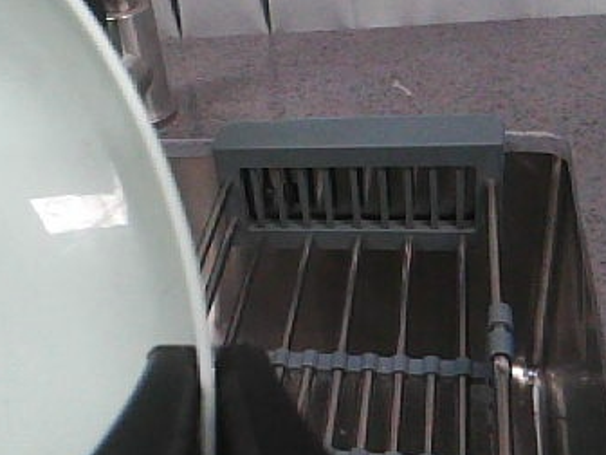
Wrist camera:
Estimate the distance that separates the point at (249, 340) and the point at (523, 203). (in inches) Around 7.9 inches.
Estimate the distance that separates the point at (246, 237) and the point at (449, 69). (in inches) Around 7.6 inches.
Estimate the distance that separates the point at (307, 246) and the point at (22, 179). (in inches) Around 19.2 inches.
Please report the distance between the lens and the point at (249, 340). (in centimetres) Around 56.3 centimetres.
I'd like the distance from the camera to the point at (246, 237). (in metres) Around 0.640 metres.
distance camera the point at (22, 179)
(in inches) Around 6.0 inches.
